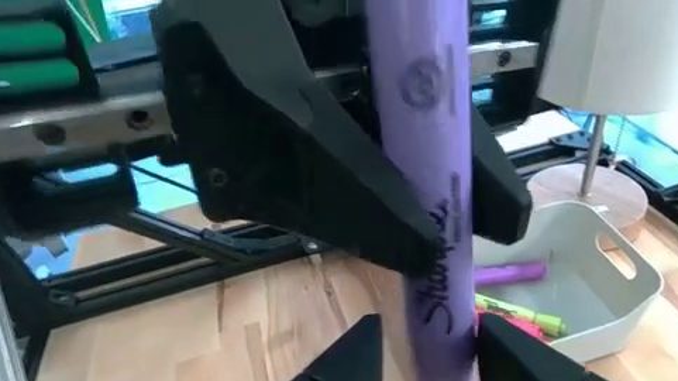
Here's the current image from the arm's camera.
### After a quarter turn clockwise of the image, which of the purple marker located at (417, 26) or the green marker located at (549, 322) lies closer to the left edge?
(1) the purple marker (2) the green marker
2

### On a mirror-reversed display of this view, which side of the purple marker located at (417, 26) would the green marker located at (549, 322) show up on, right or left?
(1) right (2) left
2

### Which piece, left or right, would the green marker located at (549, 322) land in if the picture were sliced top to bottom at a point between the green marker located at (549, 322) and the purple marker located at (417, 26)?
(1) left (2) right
2

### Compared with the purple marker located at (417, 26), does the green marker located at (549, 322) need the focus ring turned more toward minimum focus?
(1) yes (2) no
2

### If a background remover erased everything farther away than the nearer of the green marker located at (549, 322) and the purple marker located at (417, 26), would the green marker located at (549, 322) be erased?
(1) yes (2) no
1

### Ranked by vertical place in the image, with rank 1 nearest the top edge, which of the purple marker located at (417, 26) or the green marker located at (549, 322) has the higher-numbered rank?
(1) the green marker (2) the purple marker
1

